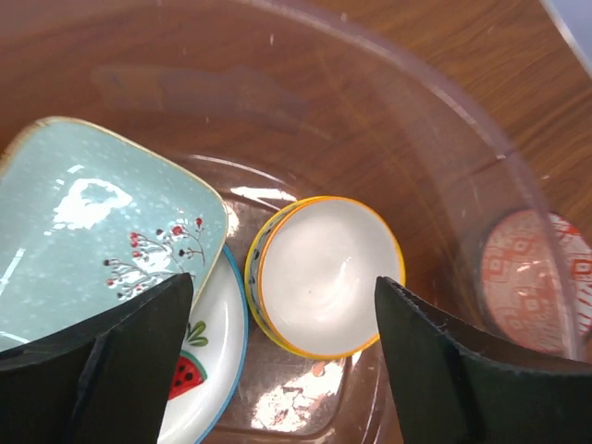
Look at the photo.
Prompt: Distance from the end of the fingers to the white plate located at (194, 412), please.
Response: 15.6cm

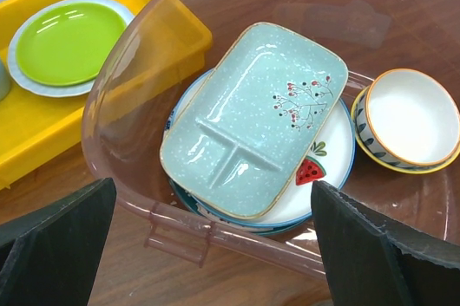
Prompt: Distance from the end of the fingers to the lime-green plate located at (65, 42), please.
Response: 41.7cm

